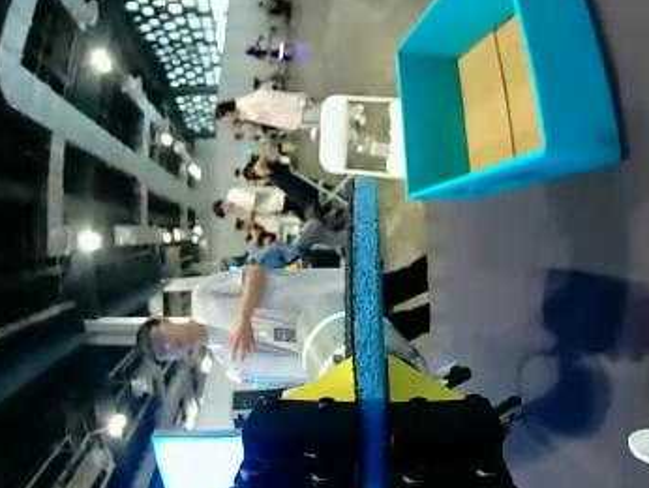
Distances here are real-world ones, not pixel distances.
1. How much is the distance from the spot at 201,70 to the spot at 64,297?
That's roughly 494 cm.
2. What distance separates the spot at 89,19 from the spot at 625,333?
About 787 cm.
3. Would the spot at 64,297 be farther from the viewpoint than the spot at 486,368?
yep
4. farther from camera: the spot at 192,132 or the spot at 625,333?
I think the spot at 192,132.
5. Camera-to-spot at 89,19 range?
About 529 cm from the camera.
